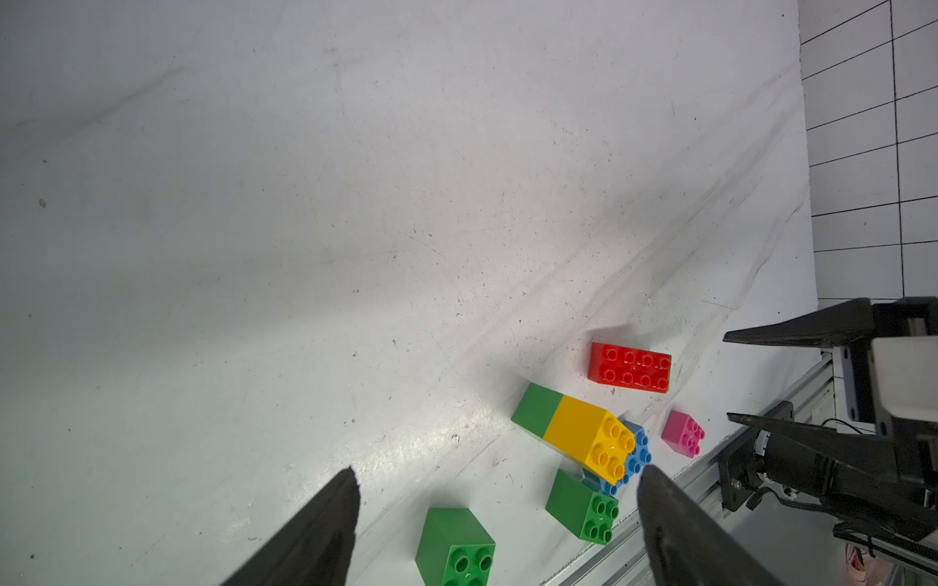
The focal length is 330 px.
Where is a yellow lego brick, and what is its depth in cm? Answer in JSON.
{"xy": [587, 434], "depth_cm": 19.2}
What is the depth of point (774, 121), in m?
0.477
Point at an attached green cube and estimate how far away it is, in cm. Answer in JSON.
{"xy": [457, 546], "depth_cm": 18.7}
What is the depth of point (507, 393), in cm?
24.9
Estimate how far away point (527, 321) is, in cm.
25.8
